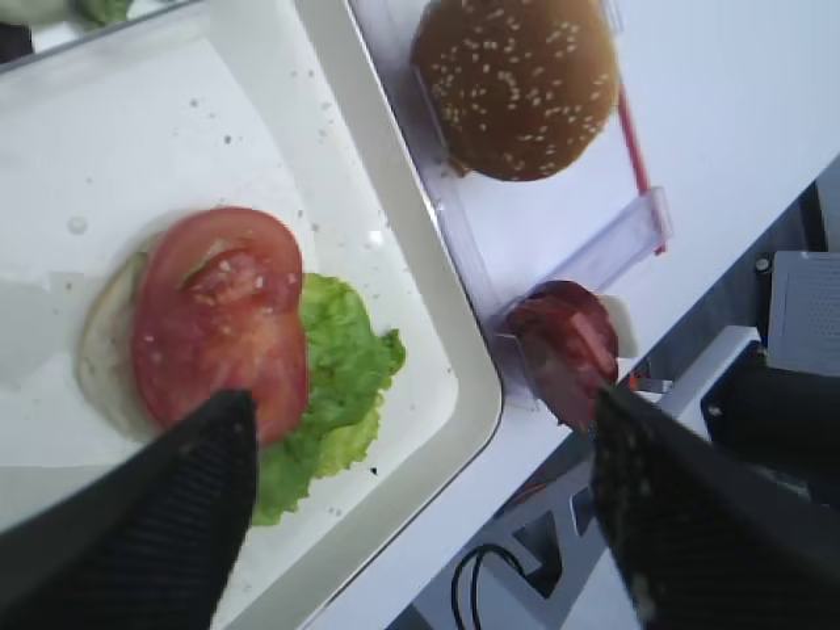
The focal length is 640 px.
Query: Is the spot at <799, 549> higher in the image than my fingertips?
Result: No.
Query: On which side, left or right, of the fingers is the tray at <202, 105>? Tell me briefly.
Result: The tray at <202, 105> lies to the gripper's left.
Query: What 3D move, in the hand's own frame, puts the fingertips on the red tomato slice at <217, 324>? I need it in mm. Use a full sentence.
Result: Go 74 millimetres to the left, 28 millimetres down and 110 millimetres forward.
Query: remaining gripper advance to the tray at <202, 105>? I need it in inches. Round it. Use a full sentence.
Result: Measured along the approach axis, the fingertips are short of the tray at <202, 105> by 6 inches.
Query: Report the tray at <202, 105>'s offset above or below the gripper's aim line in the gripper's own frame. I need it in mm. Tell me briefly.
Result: Move the gripper 44 millimetres up.
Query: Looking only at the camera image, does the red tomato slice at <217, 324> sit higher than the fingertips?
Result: Yes.
